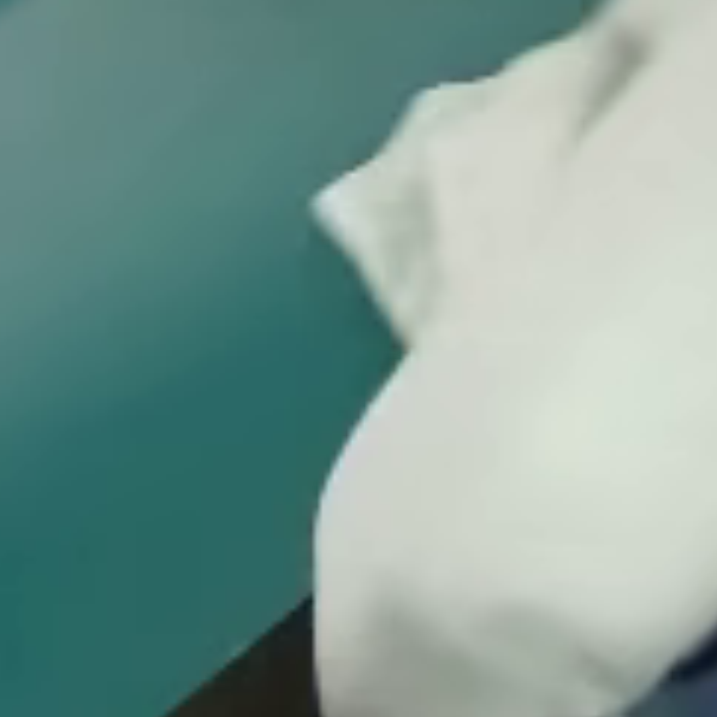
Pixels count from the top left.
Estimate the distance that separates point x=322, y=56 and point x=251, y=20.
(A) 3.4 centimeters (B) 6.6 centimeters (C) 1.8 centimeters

A

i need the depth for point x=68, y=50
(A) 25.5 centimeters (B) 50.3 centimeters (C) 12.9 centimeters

B

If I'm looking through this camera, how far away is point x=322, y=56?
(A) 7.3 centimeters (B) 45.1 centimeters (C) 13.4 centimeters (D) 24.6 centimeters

B

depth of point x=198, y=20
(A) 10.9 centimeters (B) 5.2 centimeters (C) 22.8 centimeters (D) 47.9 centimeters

D

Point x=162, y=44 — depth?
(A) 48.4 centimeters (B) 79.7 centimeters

A

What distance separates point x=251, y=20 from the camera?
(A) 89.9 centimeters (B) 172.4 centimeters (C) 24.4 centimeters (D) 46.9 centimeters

D

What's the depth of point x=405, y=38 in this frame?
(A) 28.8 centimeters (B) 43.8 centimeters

B

